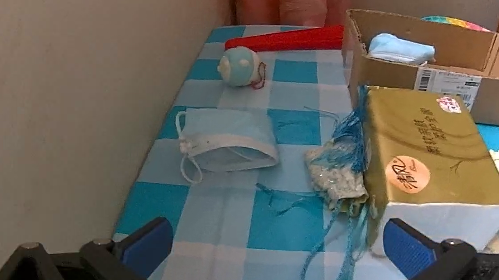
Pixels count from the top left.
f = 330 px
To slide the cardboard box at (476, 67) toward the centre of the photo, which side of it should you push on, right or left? Right
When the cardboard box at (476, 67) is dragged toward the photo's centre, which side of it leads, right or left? Left
